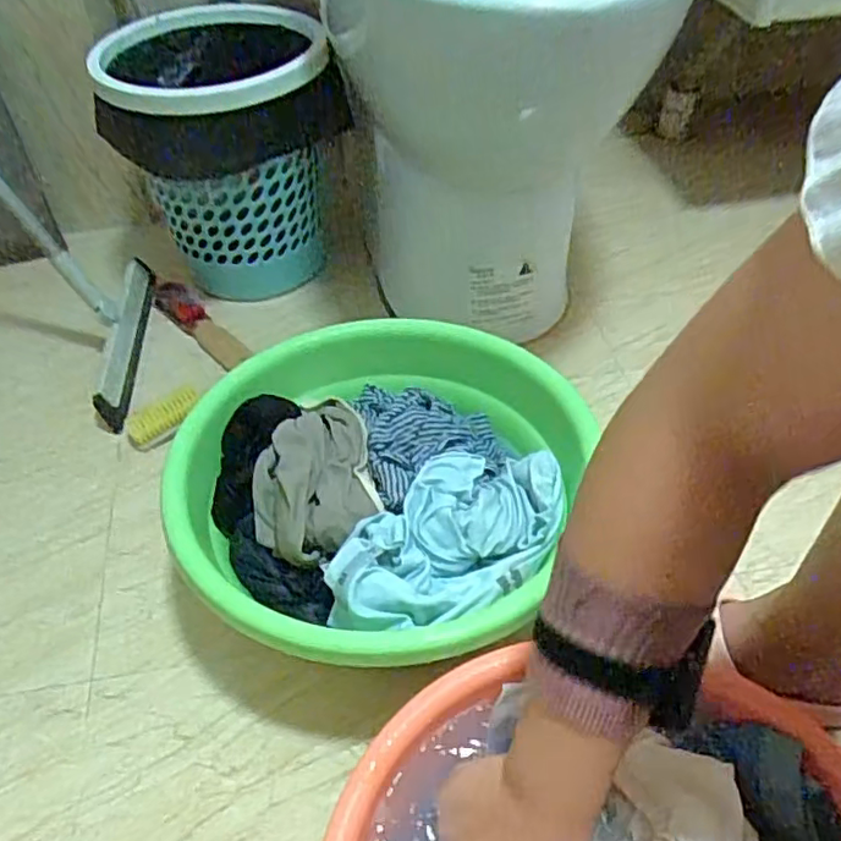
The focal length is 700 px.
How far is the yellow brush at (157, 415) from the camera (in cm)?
78.4
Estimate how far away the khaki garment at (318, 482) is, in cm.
62.9
